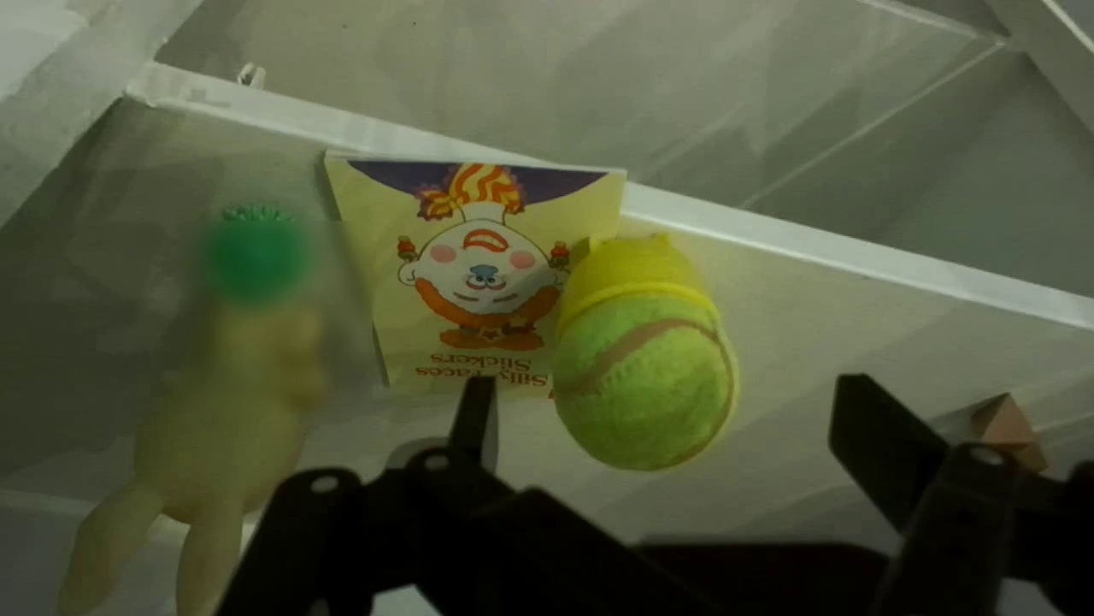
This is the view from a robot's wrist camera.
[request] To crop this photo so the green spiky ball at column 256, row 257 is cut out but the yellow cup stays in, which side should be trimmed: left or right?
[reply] left
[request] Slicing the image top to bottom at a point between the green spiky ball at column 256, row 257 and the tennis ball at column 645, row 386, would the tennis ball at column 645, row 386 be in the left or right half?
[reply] right
